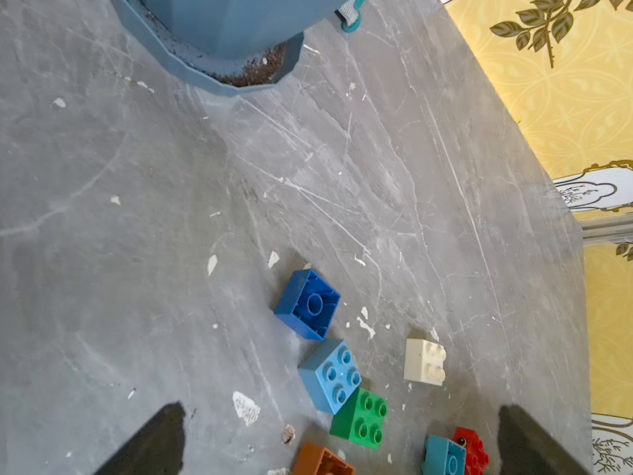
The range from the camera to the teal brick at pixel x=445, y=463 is 30.7 centimetres.
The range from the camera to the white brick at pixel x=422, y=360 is 31.3 centimetres.
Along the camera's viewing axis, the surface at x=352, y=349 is 28.9 centimetres out.
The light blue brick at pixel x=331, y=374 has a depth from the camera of 24.7 centimetres.
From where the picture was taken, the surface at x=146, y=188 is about 20.4 centimetres away.
